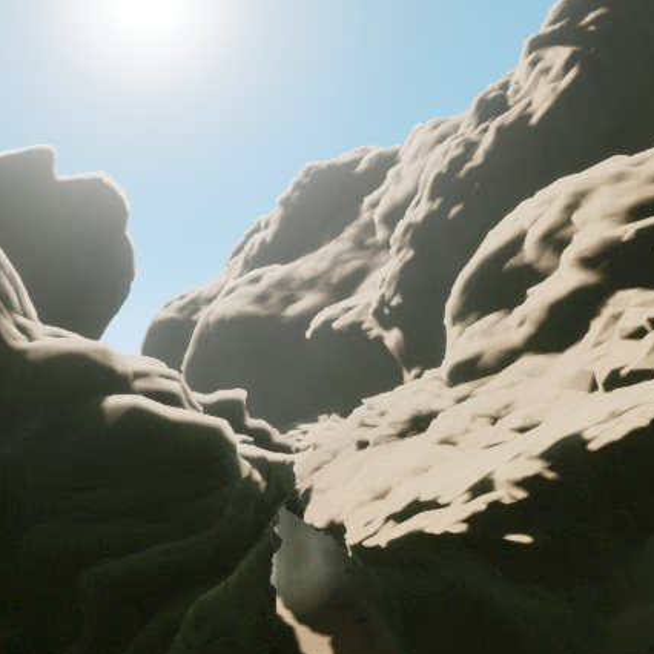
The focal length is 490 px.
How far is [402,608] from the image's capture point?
19.8 metres

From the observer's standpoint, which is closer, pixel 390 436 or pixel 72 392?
pixel 72 392

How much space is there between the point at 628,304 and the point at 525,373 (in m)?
5.91

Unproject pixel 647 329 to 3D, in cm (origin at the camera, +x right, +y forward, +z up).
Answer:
(1174, 1829, -7)

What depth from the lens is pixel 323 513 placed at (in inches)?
930

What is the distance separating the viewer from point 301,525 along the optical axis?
46.6m

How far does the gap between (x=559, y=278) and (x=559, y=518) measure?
45.3 feet

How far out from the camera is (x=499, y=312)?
28.3 metres

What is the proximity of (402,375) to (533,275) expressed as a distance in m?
22.0

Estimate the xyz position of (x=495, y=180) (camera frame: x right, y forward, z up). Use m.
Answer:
(15.51, 45.53, 13.59)

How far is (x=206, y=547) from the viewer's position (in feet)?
31.5

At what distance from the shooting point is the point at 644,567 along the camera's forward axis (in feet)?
44.7

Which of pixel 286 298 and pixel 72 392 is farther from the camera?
pixel 286 298

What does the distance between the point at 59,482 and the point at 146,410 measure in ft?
4.88

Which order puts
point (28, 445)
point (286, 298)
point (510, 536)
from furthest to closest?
point (286, 298) → point (510, 536) → point (28, 445)

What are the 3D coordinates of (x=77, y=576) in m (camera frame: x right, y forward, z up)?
(-3.99, 7.84, -3.98)

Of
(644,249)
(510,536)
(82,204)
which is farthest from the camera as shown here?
(82,204)

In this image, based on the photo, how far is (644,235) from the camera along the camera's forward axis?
1988 centimetres

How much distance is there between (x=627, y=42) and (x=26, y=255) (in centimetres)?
5285

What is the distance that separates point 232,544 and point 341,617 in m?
30.9

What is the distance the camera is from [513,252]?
94.1 ft

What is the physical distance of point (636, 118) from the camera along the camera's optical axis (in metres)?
40.3

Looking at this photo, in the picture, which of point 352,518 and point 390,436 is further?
point 390,436
